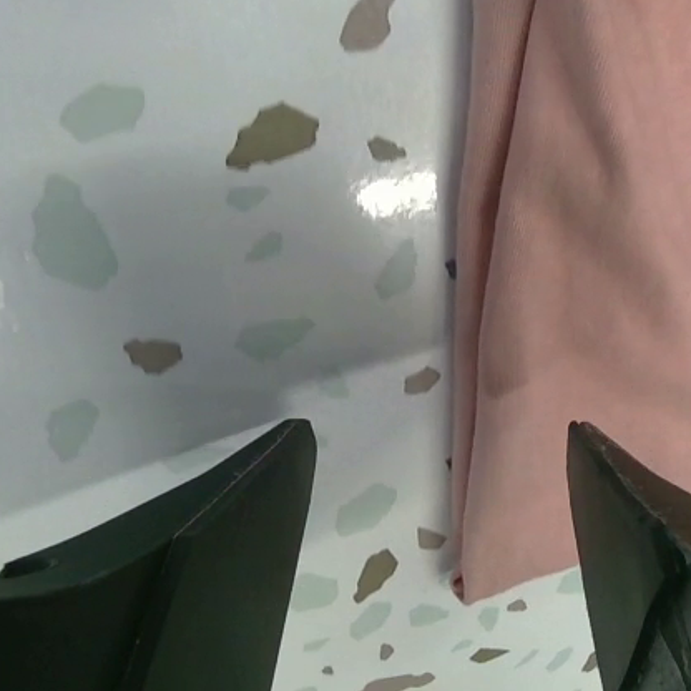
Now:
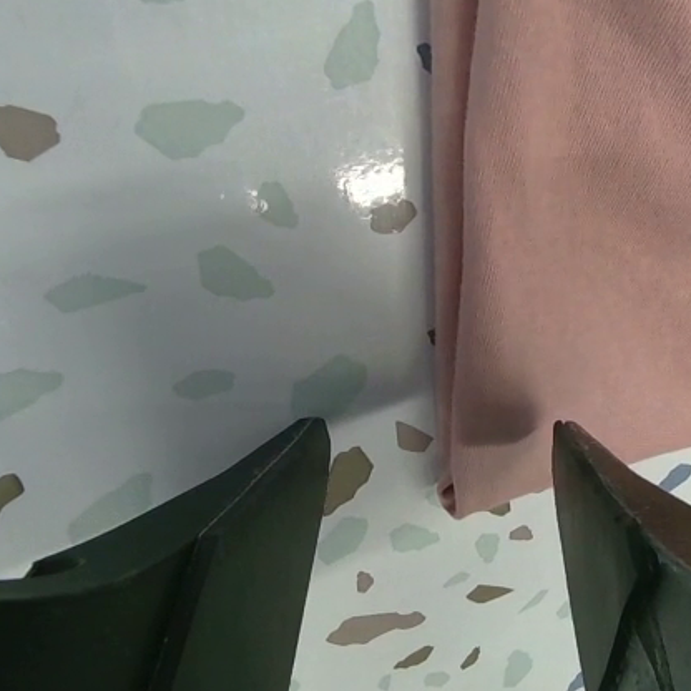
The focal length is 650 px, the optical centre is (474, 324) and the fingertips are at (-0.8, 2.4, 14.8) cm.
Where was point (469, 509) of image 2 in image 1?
[474, 591]
